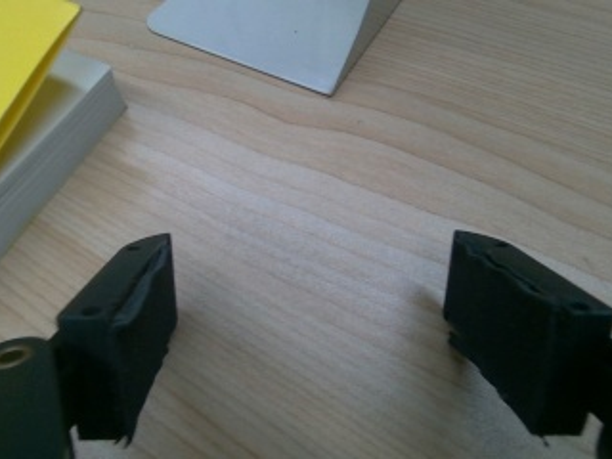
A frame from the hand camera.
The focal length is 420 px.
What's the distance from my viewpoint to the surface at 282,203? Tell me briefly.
It's 0.122 m away.
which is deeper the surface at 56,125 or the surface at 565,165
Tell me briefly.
Probably the surface at 565,165.
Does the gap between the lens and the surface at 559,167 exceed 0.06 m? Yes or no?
Yes.
